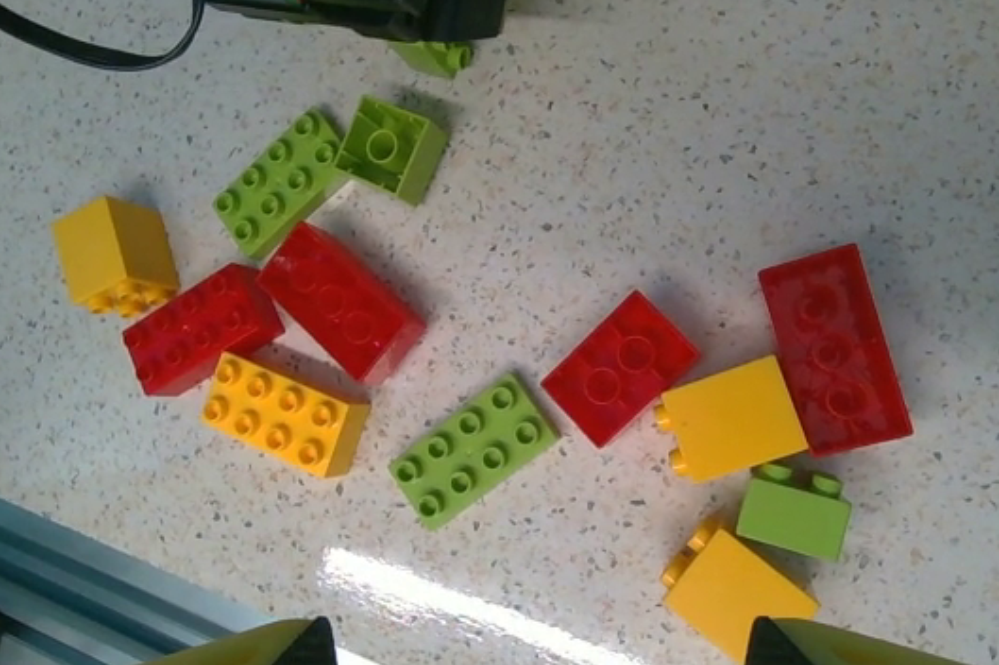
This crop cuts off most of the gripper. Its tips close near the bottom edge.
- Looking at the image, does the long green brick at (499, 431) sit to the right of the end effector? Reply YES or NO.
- NO.
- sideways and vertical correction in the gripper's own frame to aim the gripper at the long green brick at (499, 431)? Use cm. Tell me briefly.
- Go 1.4 cm to the left and 6.9 cm down.
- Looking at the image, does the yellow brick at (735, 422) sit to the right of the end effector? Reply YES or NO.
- YES.
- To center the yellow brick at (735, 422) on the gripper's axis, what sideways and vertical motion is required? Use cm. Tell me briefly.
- Go 6.4 cm to the right and 4.4 cm down.
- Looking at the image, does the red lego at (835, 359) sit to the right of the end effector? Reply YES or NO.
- YES.
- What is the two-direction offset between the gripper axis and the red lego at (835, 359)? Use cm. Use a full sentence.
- The gripper should go 9.6 cm to the right and 2.6 cm down.
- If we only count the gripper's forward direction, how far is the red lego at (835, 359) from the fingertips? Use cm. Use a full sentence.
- Projected onto the approach axis, the distance from the fingertips to the red lego at (835, 359) comes to 14.8 cm.
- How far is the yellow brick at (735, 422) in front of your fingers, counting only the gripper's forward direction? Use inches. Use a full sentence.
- For the fingertips to be even with the yellow brick at (735, 422), the arm must advance 5.4 in.
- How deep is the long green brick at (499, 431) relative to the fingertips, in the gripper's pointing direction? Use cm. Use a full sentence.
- Along where the gripper points, the separation between its tips and the long green brick at (499, 431) is 17.5 cm.
